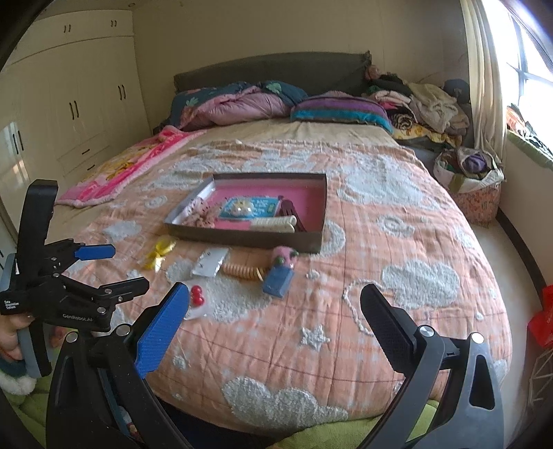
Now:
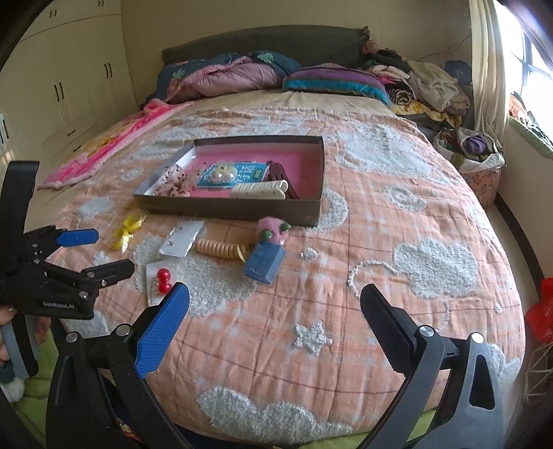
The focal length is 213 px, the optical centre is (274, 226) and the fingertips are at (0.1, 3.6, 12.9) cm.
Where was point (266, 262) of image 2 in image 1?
[280, 280]
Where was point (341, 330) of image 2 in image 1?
[337, 332]
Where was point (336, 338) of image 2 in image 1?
[333, 337]
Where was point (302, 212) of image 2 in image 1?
[308, 242]
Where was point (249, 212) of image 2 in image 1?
[265, 242]
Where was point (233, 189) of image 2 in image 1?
[252, 223]
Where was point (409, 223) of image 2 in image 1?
[397, 248]
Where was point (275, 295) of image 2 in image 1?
[286, 306]
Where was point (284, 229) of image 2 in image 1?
[293, 255]
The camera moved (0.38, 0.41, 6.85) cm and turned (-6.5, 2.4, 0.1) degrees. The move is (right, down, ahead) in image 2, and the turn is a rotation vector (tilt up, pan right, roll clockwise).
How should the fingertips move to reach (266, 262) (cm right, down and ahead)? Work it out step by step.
In image 1: (280, 280)
Lens distortion: small
Without the rotation = (280, 280) rotated by (6.5, -2.4, -0.1) degrees = (271, 255)
Shift in y = 255 - 262 = -7 px, too small to triangulate
Estimated depth ≈ 21.6 cm
Right of the camera = (x - centre x) * depth / focal length = (266 - 274) * 21.6 / 213 = -0.8 cm
Down from the camera = (y - centre y) * depth / focal length = (262 - 226) * 21.6 / 213 = 3.7 cm
Offset = (right, down, depth) - fingertips = (-0.8, 3.7, 21.6) - (0.1, 3.6, 12.9) = (-0.9, 0.1, 8.7) cm
If I closed now, would that point be between the fingertips? no
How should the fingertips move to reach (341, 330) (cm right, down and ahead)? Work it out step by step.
In image 1: (337, 332)
Lens distortion: too large to triangulate
Estimated depth ≈ 17.6 cm
Right of the camera ≈ 6.3 cm
Down from the camera ≈ 9.8 cm
Offset = (right, down, depth) - fingertips = (6.3, 9.8, 17.6) - (0.1, 3.6, 12.9) = (6.2, 6.2, 4.7) cm
If I closed now, would that point be between the fingertips? no
